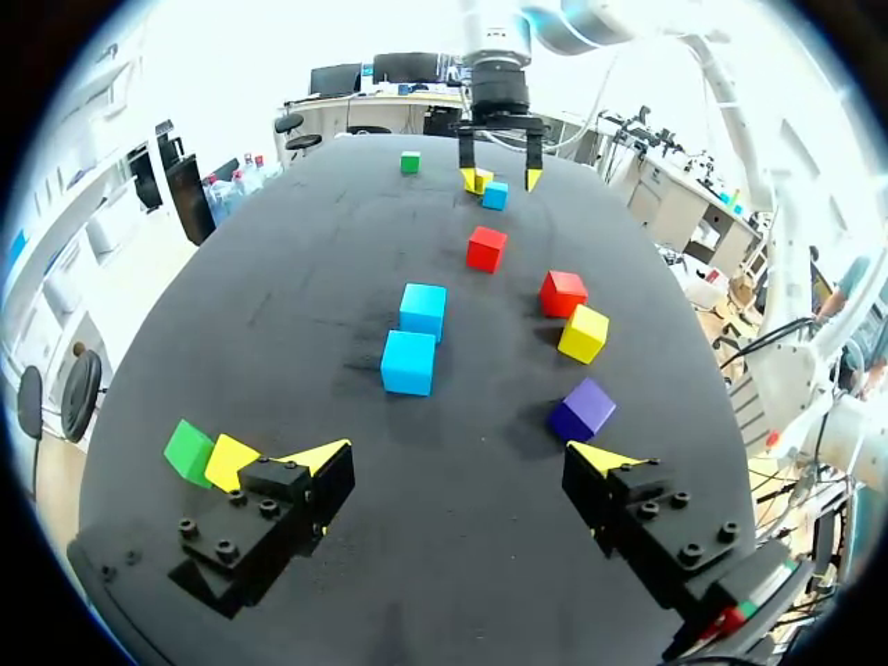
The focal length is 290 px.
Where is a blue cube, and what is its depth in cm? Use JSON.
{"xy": [408, 357], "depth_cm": 17.5}
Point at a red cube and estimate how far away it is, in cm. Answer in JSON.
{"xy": [562, 292], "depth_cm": 23.1}
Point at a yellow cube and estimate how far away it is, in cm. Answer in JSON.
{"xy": [584, 336], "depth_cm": 20.7}
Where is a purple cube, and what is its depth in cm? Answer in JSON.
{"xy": [580, 415], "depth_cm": 16.2}
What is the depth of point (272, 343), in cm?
20.1
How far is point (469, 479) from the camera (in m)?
0.161
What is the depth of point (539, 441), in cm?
18.0
